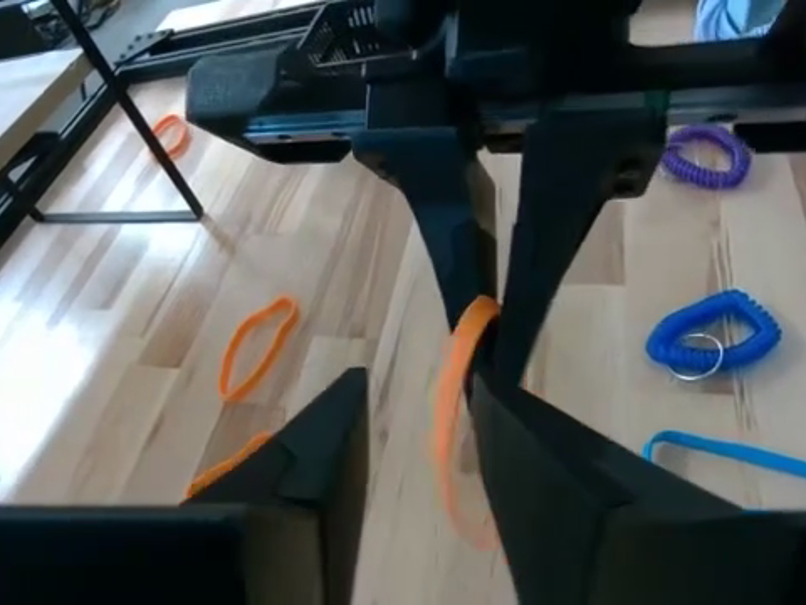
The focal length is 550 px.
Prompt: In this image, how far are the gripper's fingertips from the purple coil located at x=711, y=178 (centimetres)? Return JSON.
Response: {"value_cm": 29.6}

